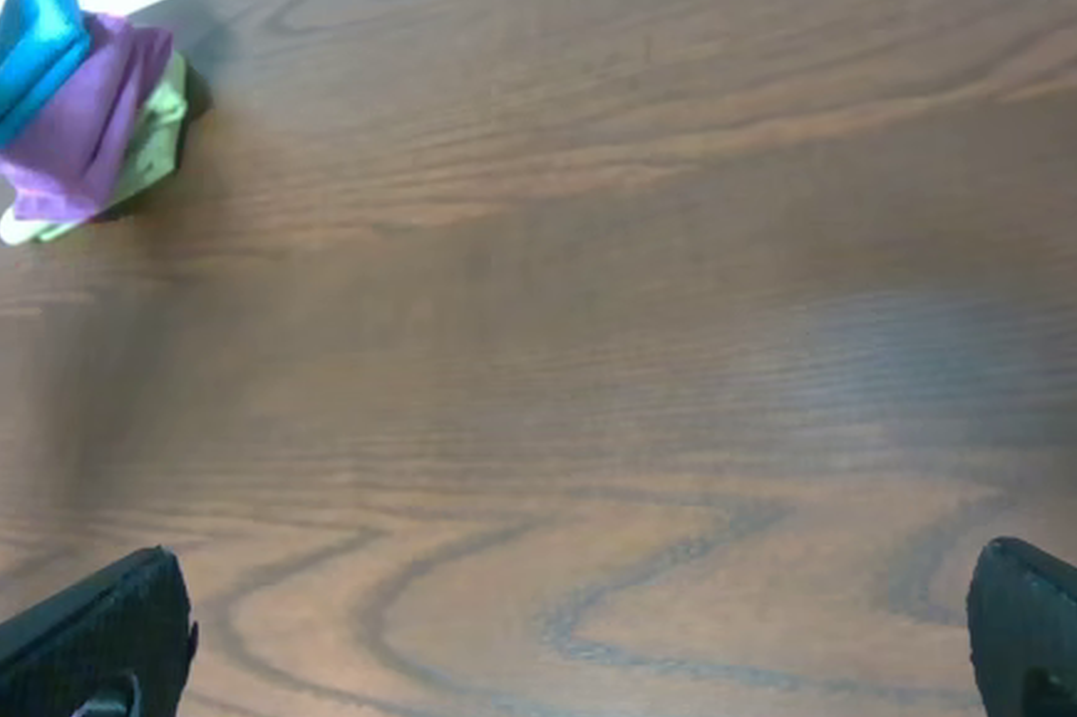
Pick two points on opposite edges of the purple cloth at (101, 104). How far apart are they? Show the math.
Actual size ≈ 17.1 cm
Edge pixels: (16, 204), (164, 33)
Size in the image = √((164 − 16)² + (204 − 33)²) = 226 px
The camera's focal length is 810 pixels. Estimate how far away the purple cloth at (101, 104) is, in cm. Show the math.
Distance = focal length × actual size ÷ size in the image = 810 × 17.1 ÷ 226 = 61.3 cm
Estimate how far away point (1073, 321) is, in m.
0.307
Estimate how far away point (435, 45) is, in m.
0.558
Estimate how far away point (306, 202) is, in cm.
53.6
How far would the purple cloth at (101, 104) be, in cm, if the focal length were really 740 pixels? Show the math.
Distance = focal length × actual size ÷ size in the image = 740 × 17.1 ÷ 226 = 56.0 cm
